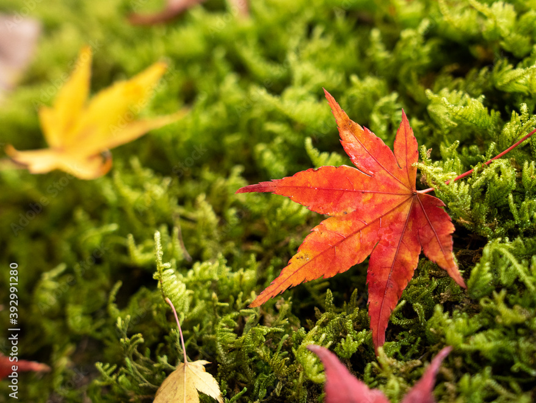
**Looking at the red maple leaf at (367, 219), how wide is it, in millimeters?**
55 mm

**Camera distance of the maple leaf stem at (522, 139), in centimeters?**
9.1 cm

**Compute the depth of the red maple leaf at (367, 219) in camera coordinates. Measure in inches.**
3.4 in

